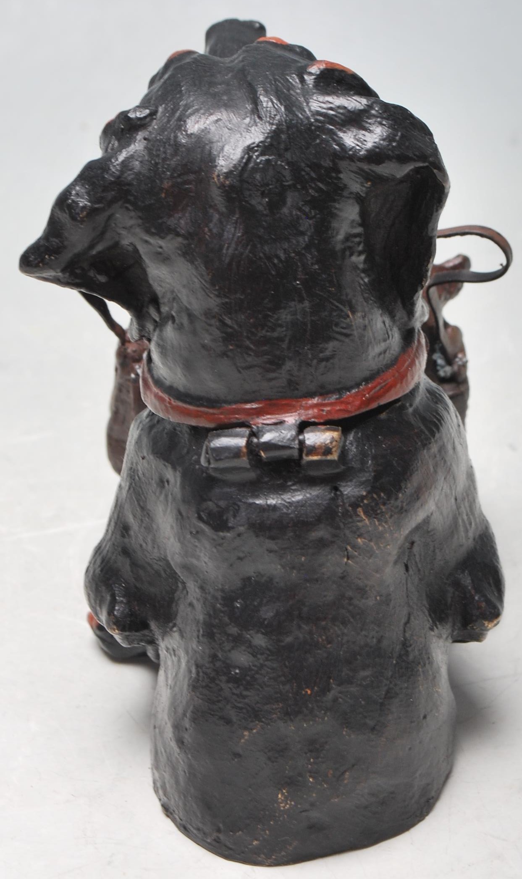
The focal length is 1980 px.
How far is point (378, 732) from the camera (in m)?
0.419
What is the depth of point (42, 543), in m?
0.549
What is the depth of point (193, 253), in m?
0.388
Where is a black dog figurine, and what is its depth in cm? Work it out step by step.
Location: (279, 446)
Opposite edges: (230, 21), (323, 852)
Span in pixels = √((323 − 230)² + (852 − 21)²) = 836 px
True span ≈ 17.0 cm
Depth = focal length × true span / span in pixels = 1980 × 17.0 / 836 = 40.3 cm
